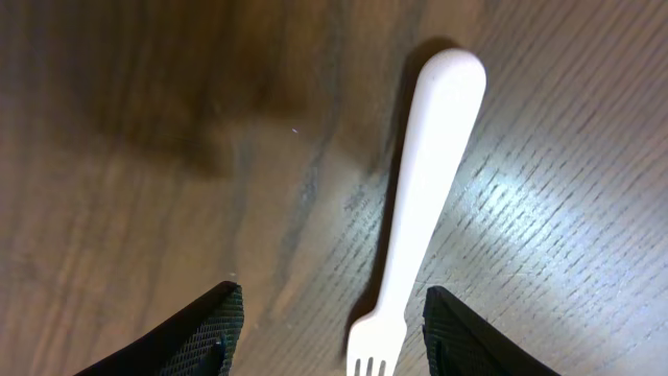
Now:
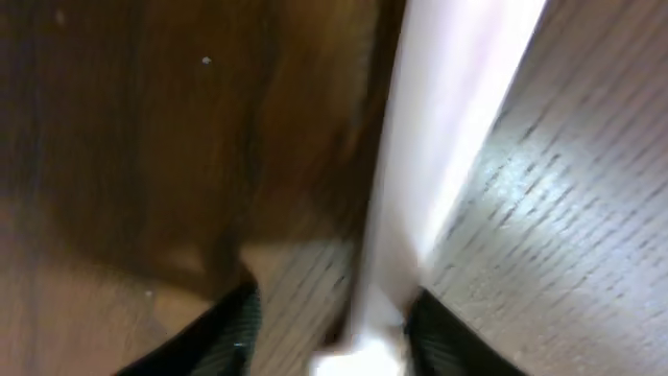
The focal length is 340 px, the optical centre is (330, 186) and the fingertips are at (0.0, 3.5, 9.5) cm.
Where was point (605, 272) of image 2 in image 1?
[534, 261]
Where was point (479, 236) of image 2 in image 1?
[452, 236]
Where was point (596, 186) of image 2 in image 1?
[522, 204]
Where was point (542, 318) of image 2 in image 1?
[496, 295]
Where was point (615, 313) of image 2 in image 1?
[545, 292]
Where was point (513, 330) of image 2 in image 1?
[478, 304]
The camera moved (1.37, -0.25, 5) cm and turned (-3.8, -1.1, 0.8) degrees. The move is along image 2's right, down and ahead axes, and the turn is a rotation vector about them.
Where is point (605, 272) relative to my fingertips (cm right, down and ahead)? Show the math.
Same point in image 1: (534, 261)
Lens distortion: small
Corrected for the turn = (534, 261) rotated by (3.8, 1.1, -0.8) degrees = (541, 236)
Parallax in x = 541 − 605 = -64 px
Pixels from centre = 541 − 330 = 211 px
Depth = (focal length × move right − pixels from centre × move ahead) / parallax = (340 × 1.37 − 211 × 5) / (-64) = (465.8 − 1055) / (-64) = -589.2 / (-64) = 9.2 cm
Right of the camera = (x − centre x) × depth / focal length = (605 − 330) × 9.2 / 340 = 7.4 cm
Down from the camera = (y − centre y) × depth / focal length = (272 − 186) × 9.2 / 340 = 2.3 cm
From the fingertips = (right, down, depth) − fingertips = (7.4, 2.3, 9.2) − (0.0, 3.5, 9.5) = (7.4, -1.2, -0.3) cm
Is that point where the fingertips would close? no
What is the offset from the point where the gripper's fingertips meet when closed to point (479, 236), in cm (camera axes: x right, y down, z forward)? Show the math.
Same point in image 1: (452, 236)
Lens distortion: small
Corrected for the turn = (452, 236) rotated by (3.8, 1.1, -0.8) degrees = (459, 212)
Parallax in y = 212 − 236 = -24 px
Pixels from centre = 212 − 186 = 26 px
Depth = (focal length × move down − pixels from centre × move ahead) / parallax = (340 × (-0.25) − 26 × 5) / (-24) = (-85 − 130) / (-24) = -215 / (-24) = 9.0 cm
Right of the camera = (x − centre x) × depth / focal length = (479 − 330) × 9.0 / 340 = 3.9 cm
Down from the camera = (y − centre y) × depth / focal length = (236 − 186) × 9.0 / 340 = 1.3 cm
From the fingertips = (right, down, depth) − fingertips = (3.9, 1.3, 9.0) − (0.0, 3.5, 9.5) = (3.9, -2.2, -0.5) cm
Is that point where the fingertips would close? no
